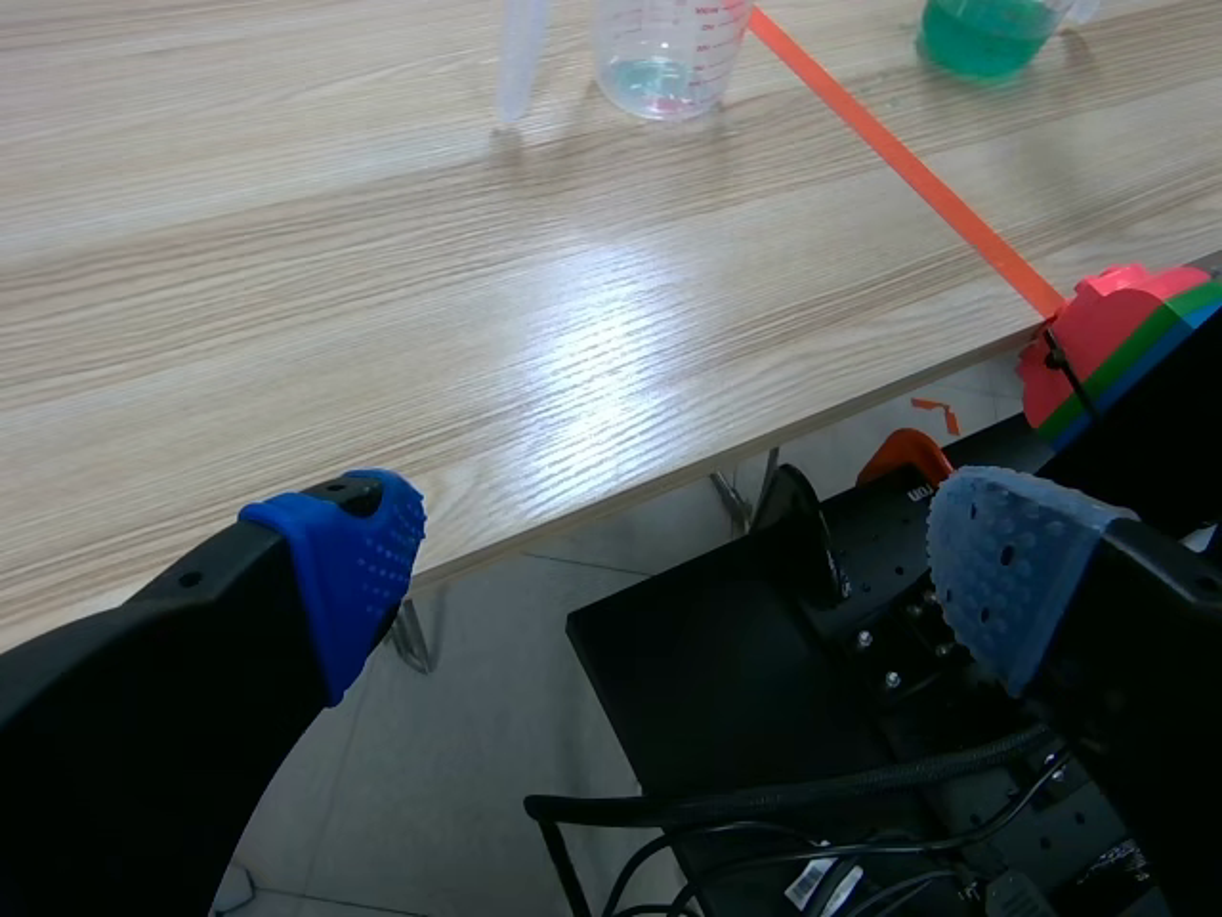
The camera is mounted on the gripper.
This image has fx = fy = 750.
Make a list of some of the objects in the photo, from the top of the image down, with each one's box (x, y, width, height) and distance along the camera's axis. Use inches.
clear plastic measuring cup: [594, 0, 158, 120]; 14.9 in
orange tape strip: [748, 8, 317, 309]; 14.9 in

